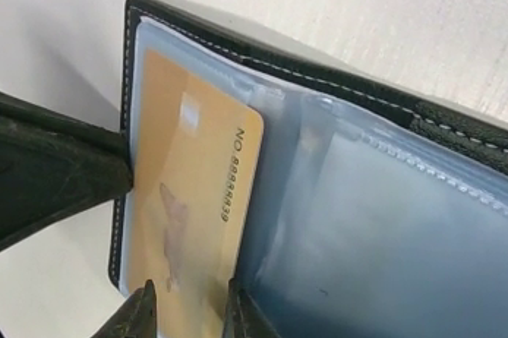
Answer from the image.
Prompt: how much do we shift the wrist sideways to center the fingers on the card holder seen at (426, 272)
[a] 46mm right [b] 46mm left
Response: [a]

Prompt: What advance is still needed to bring the fingertips level with the tan-gold credit card seen at (199, 141)?
[a] 32mm [b] 46mm
Response: [a]

Prompt: Estimate the camera's range to the card holder seen at (426, 272).
[a] 110mm [b] 190mm
Response: [a]

